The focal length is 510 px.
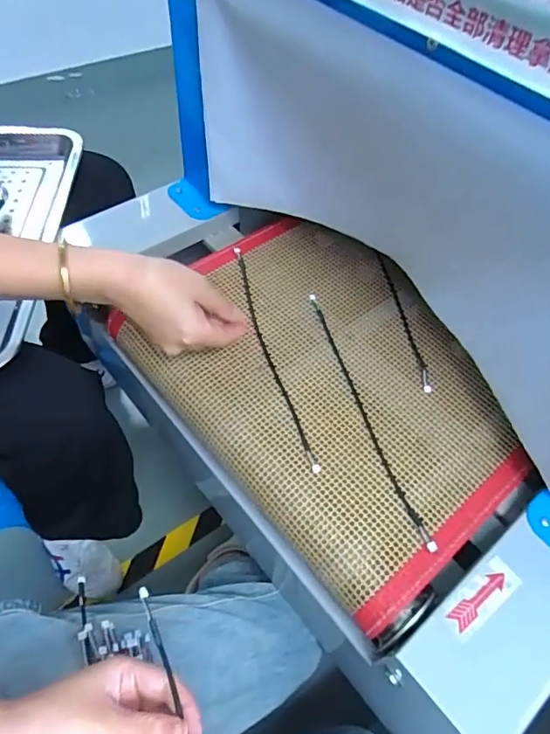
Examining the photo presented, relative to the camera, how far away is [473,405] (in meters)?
0.494

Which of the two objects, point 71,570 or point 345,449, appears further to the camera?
point 71,570

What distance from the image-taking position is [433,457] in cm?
45.8

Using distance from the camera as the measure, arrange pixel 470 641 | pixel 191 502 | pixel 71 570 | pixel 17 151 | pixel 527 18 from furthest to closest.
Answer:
pixel 191 502 > pixel 71 570 > pixel 17 151 > pixel 470 641 > pixel 527 18

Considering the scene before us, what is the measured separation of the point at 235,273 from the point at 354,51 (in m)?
0.264

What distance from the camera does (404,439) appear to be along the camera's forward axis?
0.467 meters

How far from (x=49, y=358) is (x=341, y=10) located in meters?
0.443

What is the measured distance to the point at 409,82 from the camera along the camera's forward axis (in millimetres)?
351

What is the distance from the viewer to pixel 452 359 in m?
0.524

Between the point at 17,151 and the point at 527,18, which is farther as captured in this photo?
the point at 17,151

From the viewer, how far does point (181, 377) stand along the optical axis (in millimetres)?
496

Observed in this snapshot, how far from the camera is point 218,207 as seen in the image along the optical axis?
605mm

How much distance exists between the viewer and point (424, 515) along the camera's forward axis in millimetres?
425

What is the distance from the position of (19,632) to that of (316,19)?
0.542m

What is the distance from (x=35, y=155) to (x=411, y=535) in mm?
640

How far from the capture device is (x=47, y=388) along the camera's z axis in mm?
564

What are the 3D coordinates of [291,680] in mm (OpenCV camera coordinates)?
(16, 307, 496)

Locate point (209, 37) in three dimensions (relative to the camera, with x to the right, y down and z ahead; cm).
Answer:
(-6.4, -32.3, 49.7)

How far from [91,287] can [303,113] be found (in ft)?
0.871

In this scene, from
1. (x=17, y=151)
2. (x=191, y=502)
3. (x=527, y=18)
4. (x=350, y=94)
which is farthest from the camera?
(x=191, y=502)

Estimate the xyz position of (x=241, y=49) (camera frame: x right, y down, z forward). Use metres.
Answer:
(-0.032, -0.301, 0.480)

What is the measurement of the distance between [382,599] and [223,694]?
0.609ft

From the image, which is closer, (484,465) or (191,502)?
(484,465)
